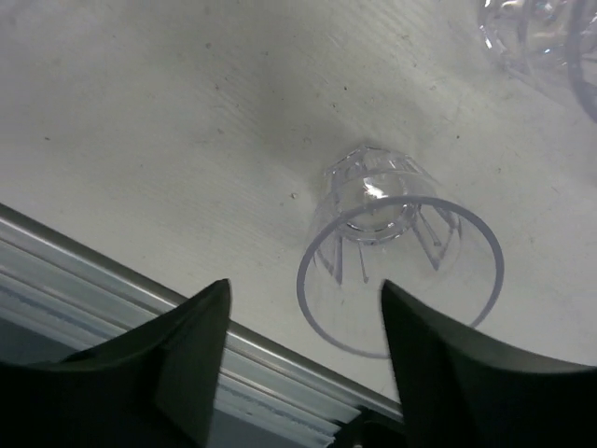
Q1. If you measured straight from pixel (362, 77) to pixel (27, 341) with a ruler, what would you get? Give it in mm.
A1. approx. 319 millimeters

Q2. What depth does the camera see pixel (267, 278) at? Give it in mm.
A2. approx. 258 millimeters

Q3. Am I right that pixel (362, 77) is closer to the camera than pixel (482, 227), or not? Answer yes or no.
A3. yes

